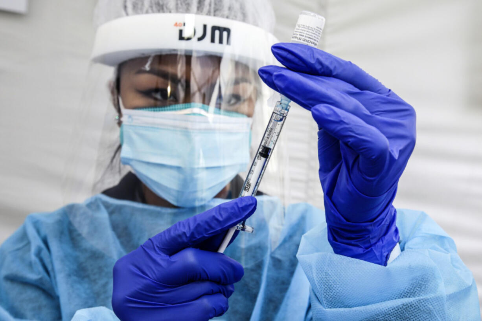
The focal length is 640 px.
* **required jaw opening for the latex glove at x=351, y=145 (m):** 0.090
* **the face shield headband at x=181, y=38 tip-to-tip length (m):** 0.196
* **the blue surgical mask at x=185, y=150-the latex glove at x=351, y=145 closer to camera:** latex glove
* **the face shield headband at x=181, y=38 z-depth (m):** 0.679
